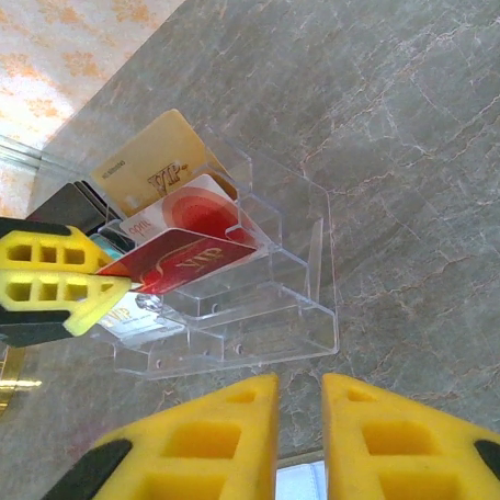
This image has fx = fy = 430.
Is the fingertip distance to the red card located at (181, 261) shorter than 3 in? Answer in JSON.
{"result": false}

